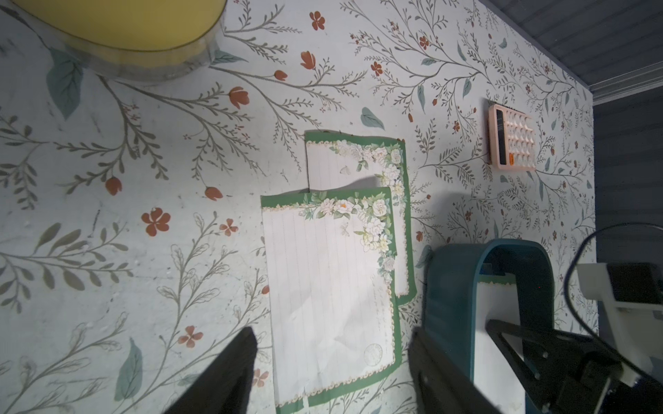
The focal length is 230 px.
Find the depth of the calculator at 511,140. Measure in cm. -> 34.4 centimeters
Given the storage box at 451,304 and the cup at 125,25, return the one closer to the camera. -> the cup
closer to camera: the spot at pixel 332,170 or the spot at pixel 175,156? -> the spot at pixel 175,156
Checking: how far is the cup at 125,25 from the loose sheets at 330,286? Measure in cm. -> 20.2 centimeters
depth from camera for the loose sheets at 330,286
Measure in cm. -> 21.2 centimeters
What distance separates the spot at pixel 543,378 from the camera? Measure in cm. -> 22.4 centimeters
